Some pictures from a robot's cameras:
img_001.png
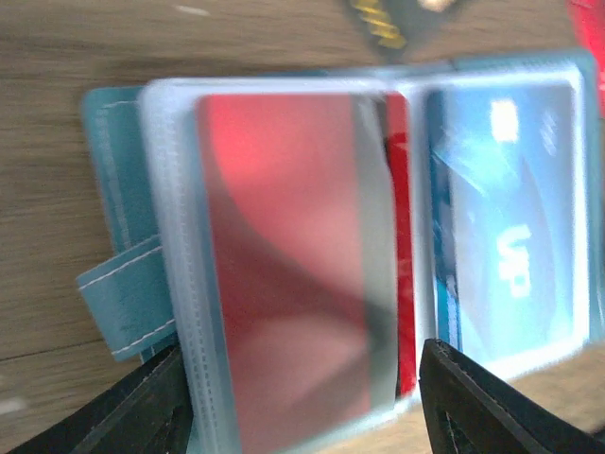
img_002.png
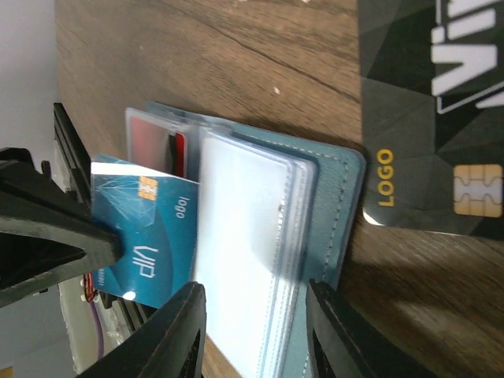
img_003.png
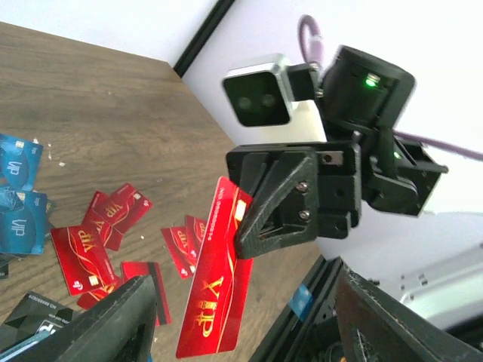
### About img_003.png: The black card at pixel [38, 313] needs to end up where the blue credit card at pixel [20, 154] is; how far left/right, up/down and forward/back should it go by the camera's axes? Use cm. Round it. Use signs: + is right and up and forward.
(-9, +16, +9)

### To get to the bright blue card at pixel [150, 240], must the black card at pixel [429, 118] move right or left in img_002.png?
left

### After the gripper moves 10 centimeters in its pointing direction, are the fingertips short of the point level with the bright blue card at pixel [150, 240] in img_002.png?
no

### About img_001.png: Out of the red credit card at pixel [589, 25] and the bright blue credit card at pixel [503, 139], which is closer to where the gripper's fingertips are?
bright blue credit card

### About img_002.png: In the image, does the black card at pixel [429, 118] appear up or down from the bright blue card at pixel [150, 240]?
up

